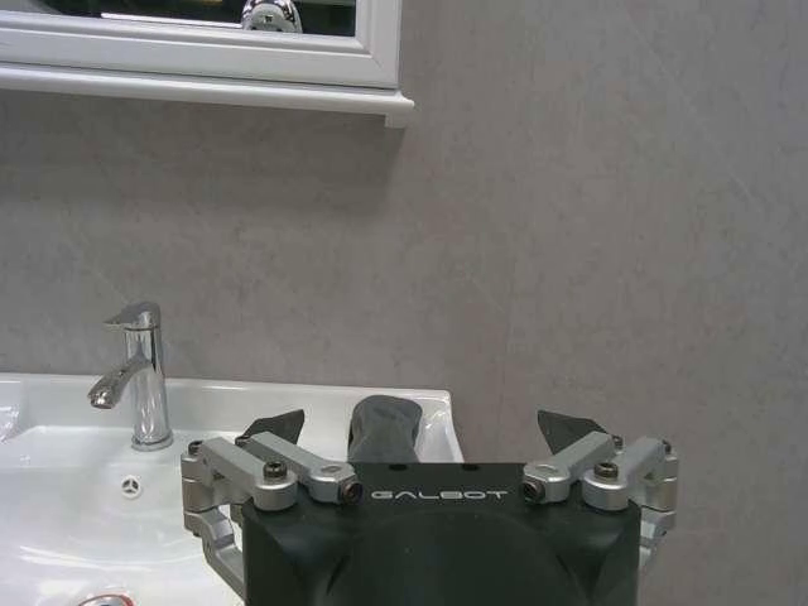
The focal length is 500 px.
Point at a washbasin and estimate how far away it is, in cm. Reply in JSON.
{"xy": [91, 505], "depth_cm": 59.3}
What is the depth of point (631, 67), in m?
0.649
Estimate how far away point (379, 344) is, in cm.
70.8
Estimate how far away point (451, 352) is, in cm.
71.6
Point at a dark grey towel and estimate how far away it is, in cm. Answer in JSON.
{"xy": [385, 422], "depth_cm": 62.4}
